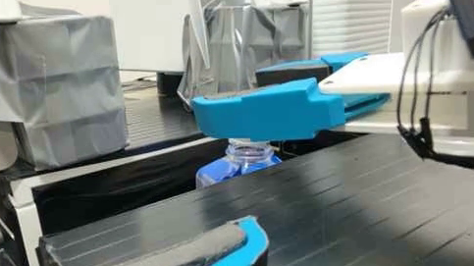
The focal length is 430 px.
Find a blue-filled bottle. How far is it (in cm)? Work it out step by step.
Location: (245, 157)
Edges: (199, 169), (270, 146)
Size in the image = √((270 − 199)² + (169 − 146)²) = 75 px
Real size ≈ 6.7 cm
Depth = focal length × real size ÷ size in the image = 430 × 6.7 ÷ 75 = 38.4 cm
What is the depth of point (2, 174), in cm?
35.1
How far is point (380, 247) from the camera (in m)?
0.21
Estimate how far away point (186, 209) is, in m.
0.26
